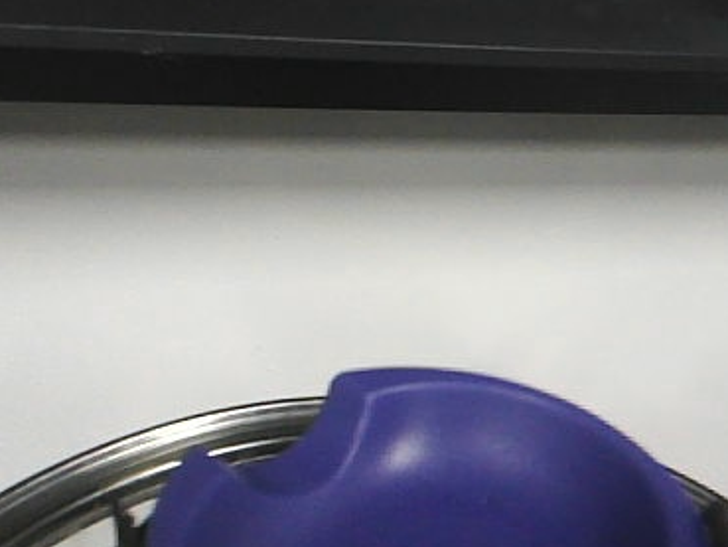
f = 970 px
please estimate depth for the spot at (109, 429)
Approx. 405 mm.

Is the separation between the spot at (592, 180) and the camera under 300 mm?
No.

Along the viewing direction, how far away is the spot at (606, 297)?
Approx. 448 mm.

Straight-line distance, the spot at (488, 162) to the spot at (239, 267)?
Approx. 113 mm.

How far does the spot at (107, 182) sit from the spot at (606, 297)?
Approx. 226 mm.

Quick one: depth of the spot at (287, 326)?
Approx. 410 mm.

